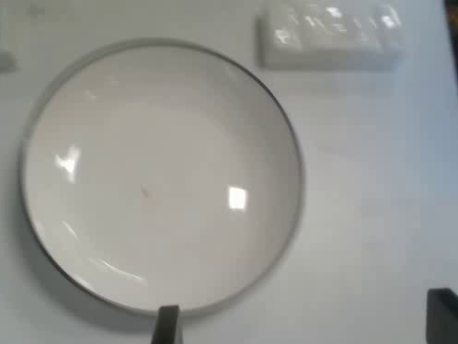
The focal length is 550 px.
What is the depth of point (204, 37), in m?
0.425
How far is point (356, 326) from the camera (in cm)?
37.9
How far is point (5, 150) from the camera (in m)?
0.385
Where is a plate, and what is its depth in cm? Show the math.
Pixel: (161, 170)
Edge pixels: (22, 177), (301, 177)
Size in the image = 301 - 22 = 279 px
True size: about 18.2 cm
Depth = focal length * true size / size in the image = 550 * 18.2 / 279 = 35.9 cm
